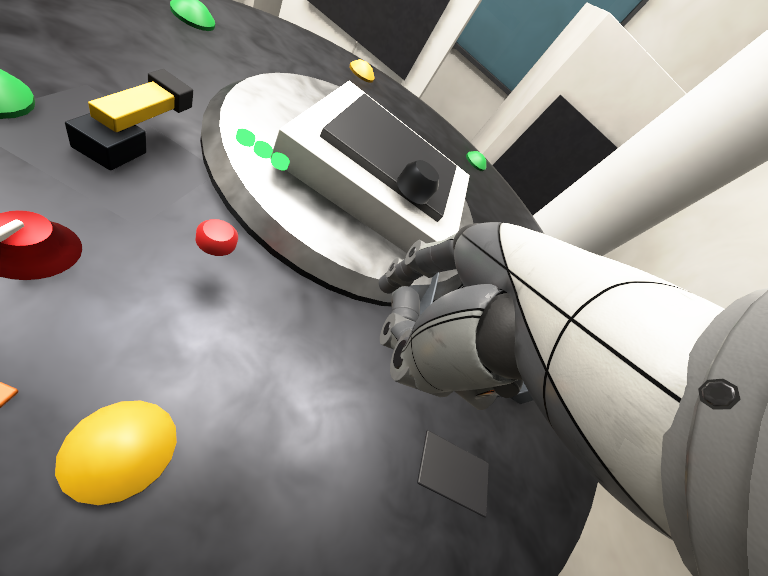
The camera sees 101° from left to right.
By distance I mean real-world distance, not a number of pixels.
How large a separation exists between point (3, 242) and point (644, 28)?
141.58 inches

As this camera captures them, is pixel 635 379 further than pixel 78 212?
No

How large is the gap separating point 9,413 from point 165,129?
0.35 metres

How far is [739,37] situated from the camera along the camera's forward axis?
88.31 inches

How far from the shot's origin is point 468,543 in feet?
1.11

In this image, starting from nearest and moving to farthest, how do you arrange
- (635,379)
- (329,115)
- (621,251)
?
(635,379)
(329,115)
(621,251)

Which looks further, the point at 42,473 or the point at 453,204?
the point at 453,204

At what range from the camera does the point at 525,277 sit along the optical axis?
0.08 m

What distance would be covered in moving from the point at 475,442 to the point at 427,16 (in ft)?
6.13

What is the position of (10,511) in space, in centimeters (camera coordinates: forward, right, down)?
(20.1, -23.8, 14.2)

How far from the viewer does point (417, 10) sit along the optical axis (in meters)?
1.51

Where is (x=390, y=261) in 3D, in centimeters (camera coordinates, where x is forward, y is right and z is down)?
(45.9, 0.9, -3.9)

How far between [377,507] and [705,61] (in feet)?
12.19

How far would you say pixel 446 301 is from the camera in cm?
9.7

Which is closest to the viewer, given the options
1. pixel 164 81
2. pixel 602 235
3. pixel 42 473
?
pixel 42 473

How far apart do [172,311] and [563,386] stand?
345mm

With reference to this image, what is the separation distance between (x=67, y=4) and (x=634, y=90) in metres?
1.86

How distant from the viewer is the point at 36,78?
35.9cm

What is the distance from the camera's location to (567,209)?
3.379 ft

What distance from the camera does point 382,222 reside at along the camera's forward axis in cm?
46.1

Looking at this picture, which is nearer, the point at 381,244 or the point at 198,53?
the point at 381,244

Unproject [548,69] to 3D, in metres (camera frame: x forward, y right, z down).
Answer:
(1.529, 0.798, -1.060)

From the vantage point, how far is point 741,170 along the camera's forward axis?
792mm
